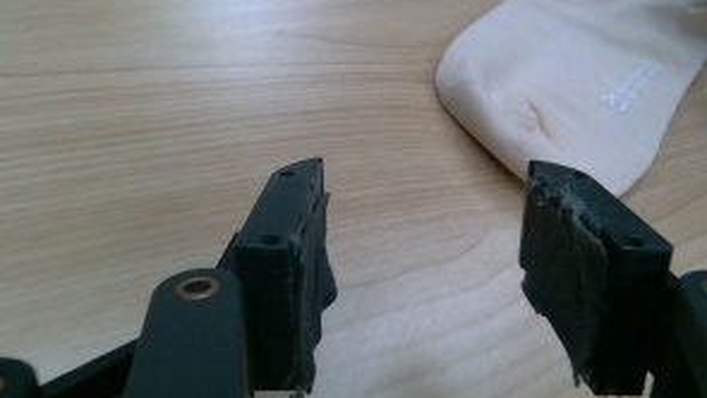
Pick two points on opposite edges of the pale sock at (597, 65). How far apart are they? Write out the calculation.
Physical size: about 8.0 cm
Opposite edges: (509, 1), (670, 117)
Size in the image = sqrt((670 - 509)^2 + (117 - 1)^2) = 198 px
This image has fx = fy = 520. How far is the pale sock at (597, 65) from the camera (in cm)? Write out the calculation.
Depth = focal length * physical size / size in the image = 520 * 8.0 / 198 = 21.0 cm
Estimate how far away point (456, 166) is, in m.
0.166
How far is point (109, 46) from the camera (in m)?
0.164
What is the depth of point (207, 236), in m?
0.135
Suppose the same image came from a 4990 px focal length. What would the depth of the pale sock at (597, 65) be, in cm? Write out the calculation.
Depth = focal length * physical size / size in the image = 4990 * 8.0 / 198 = 201.6 cm
